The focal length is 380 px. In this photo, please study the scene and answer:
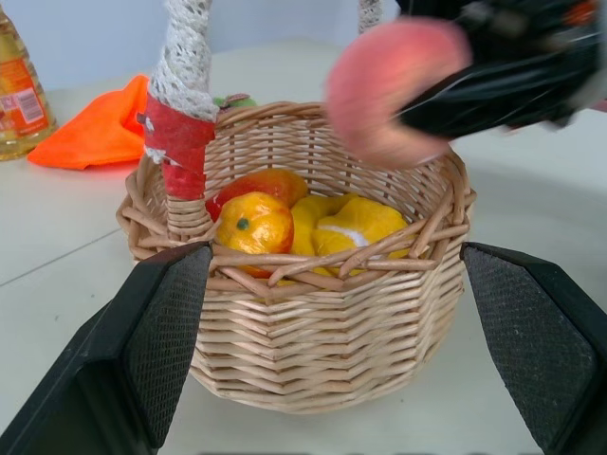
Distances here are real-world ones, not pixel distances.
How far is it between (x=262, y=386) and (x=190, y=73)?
137 mm

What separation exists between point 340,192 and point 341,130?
152mm

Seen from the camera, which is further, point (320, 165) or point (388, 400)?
point (320, 165)

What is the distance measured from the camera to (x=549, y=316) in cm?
6.7

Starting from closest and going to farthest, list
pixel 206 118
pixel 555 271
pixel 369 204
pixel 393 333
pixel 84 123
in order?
pixel 555 271, pixel 206 118, pixel 393 333, pixel 369 204, pixel 84 123

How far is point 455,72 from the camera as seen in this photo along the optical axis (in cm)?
14.2

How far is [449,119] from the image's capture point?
0.146m

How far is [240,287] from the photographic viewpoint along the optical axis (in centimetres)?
14.2

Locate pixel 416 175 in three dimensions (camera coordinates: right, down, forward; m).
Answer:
(0.077, -0.036, 0.256)

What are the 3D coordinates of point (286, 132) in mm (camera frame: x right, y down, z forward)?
(-13, -76, 296)

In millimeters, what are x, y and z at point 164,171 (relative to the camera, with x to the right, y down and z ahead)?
(-50, -21, 134)

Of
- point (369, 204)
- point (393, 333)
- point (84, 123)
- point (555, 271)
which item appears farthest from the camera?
point (84, 123)

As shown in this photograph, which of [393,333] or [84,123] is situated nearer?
[393,333]

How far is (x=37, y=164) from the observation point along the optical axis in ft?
1.327

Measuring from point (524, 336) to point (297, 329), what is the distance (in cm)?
9.4

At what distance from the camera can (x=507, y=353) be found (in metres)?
0.082

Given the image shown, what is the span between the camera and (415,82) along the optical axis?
0.472 feet

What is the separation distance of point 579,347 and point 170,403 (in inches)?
2.86

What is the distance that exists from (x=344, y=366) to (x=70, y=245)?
25.0cm

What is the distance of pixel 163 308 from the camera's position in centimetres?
7.1

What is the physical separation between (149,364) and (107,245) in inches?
10.67

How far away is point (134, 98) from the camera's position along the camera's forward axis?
417 mm

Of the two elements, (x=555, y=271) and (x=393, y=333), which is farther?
(x=393, y=333)
